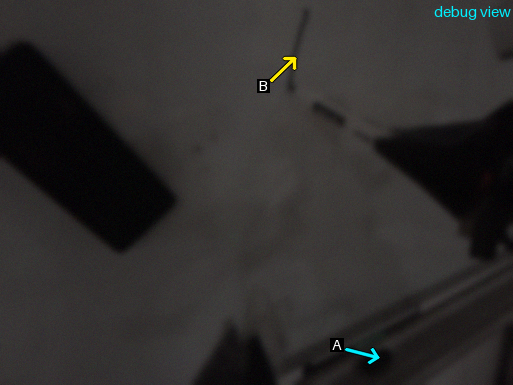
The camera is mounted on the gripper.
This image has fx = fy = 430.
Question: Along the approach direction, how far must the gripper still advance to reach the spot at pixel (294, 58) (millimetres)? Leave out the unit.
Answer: 260

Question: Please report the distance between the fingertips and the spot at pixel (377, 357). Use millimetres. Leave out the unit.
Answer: 423

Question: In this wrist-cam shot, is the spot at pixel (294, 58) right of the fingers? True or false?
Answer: True.

